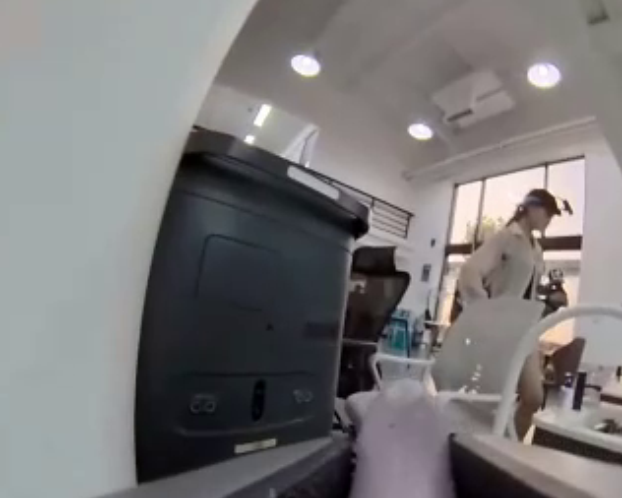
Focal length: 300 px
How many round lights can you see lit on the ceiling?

There are three round lights lit on the ceiling.

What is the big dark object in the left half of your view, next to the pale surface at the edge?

It is a large black plastic bin or container with a rimmed top.

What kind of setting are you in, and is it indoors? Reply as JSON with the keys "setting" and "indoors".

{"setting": "office or workspace", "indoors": true}

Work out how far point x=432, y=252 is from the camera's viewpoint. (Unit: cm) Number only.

626

